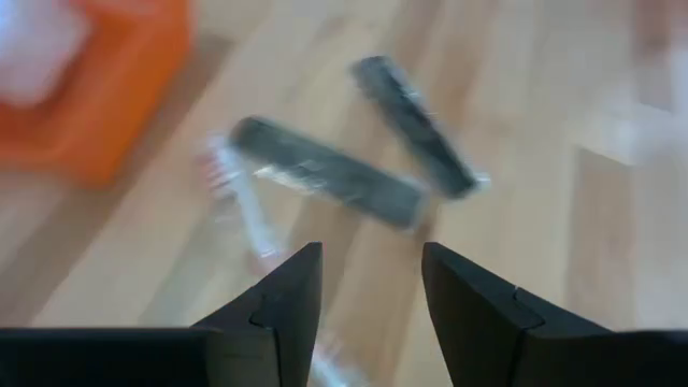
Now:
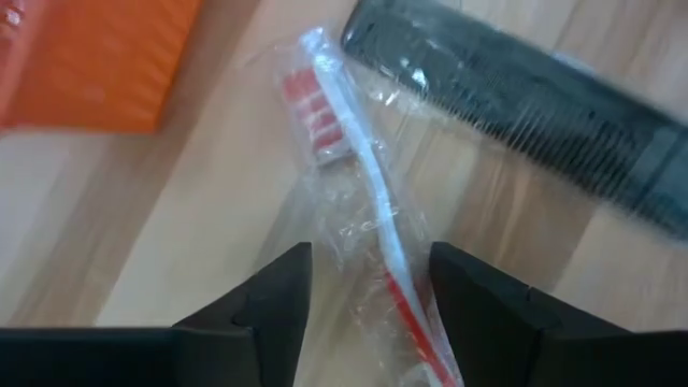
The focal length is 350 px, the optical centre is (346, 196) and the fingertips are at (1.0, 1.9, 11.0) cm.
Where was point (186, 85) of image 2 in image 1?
[132, 160]
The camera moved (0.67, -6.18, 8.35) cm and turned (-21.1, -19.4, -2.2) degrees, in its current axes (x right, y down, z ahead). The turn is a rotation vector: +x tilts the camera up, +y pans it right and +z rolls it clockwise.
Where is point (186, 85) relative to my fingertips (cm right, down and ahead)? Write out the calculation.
Match in image 1: (132, 160)
Lens distortion: small
Corrected for the turn = (132, 160) rotated by (21.1, 19.4, 2.2) degrees = (262, 26)
Parallax in x = 262 − 186 = 76 px
Pixels from centre = 262 − 346 = -84 px
Depth = (focal length × move right − pixels from centre × move ahead) / parallax = (350 × 0.67 − (-84) × 8.35) / 76 = (234.5 − (-701.4)) / 76 = 935.9 / 76 = 12.3 cm
Right of the camera = (x − centre x) × depth / focal length = (186 − 346) × 12.3 / 350 = -5.6 cm
Down from the camera = (y − centre y) × depth / focal length = (85 − 196) × 12.3 / 350 = -3.9 cm
From the fingertips = (right, down, depth) − fingertips = (-5.6, -3.9, 12.3) − (1.0, 1.9, 11.0) = (-6.6, -5.8, 1.3) cm
Would closing now pinch that exact spot? no
